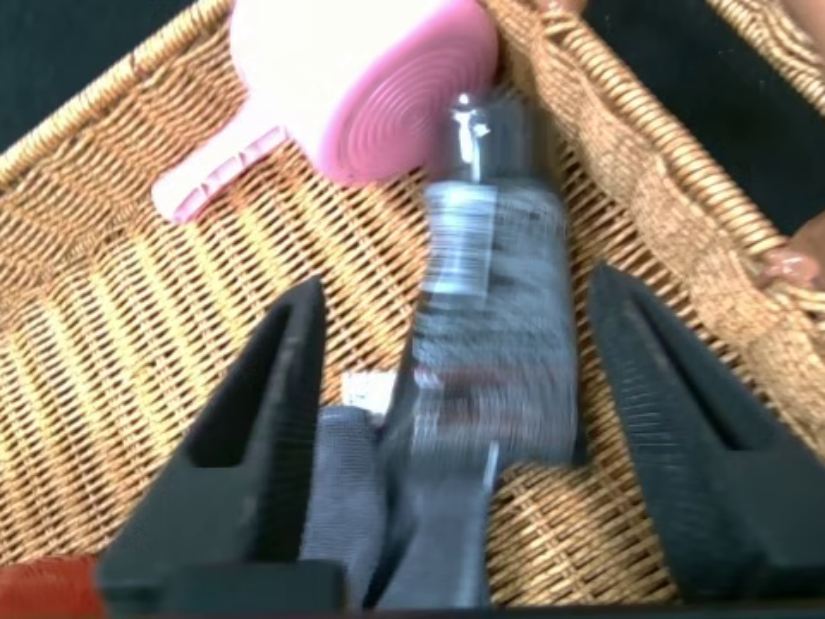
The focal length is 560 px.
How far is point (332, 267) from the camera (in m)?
0.244
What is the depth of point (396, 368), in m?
0.226
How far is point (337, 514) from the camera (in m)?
0.188
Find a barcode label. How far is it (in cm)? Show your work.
Location: (459, 200)
Opposite edges: (456, 295), (462, 183)
Span in pixels = √((462 − 456)² + (295 − 183)²) = 112 px
Real span ≈ 4.0 cm
Distance = focal length × real span ÷ span in pixels = 560 × 4.0 ÷ 112 = 20.0 cm
